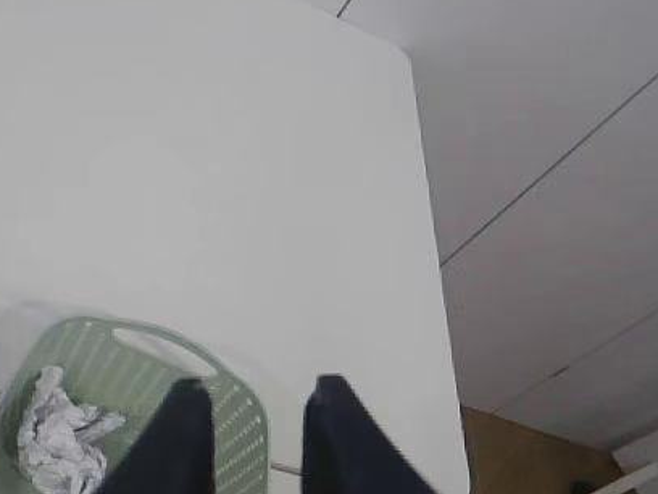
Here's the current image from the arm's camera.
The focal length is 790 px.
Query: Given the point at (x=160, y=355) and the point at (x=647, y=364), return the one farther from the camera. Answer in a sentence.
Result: Ranking the point at (x=160, y=355) and the point at (x=647, y=364) by depth, the farther comes out as the point at (x=647, y=364).
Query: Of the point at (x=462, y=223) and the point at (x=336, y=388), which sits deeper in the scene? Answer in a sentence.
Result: Depth comparison of the point at (x=462, y=223) and the point at (x=336, y=388): the farther is the point at (x=462, y=223).
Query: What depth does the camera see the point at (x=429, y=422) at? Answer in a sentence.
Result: The range from the camera to the point at (x=429, y=422) is 66.6 cm.
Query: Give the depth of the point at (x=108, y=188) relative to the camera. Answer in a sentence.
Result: From where the picture was taken, the point at (x=108, y=188) is about 63.0 cm away.
